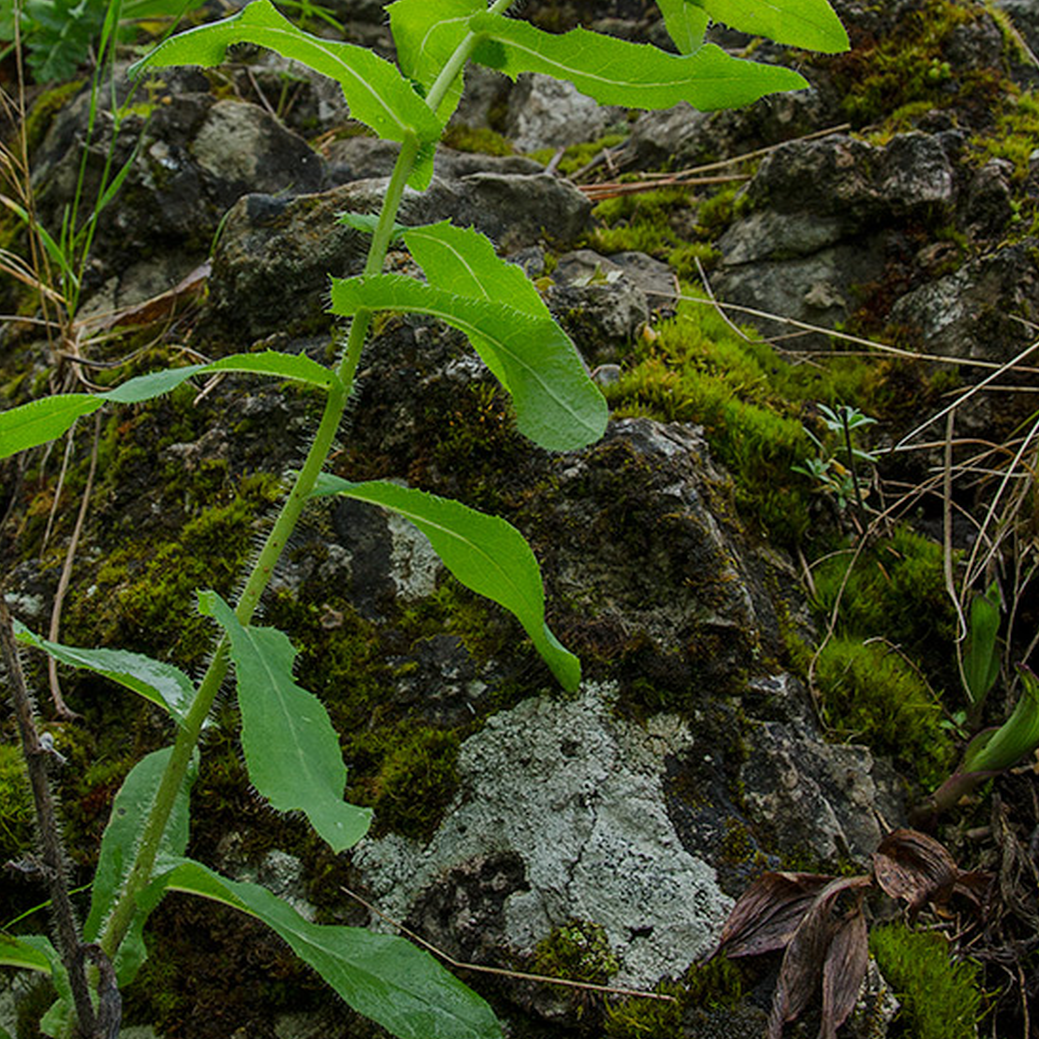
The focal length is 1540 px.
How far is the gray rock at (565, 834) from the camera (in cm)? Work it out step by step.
Edges: (352, 884), (718, 882)
Real span ≈ 9.2 cm
Span in the image = √((718 − 352)² + (884 − 882)²) = 366 px
Depth = focal length × real span / span in the image = 1540 × 9.2 / 366 = 38.7 cm
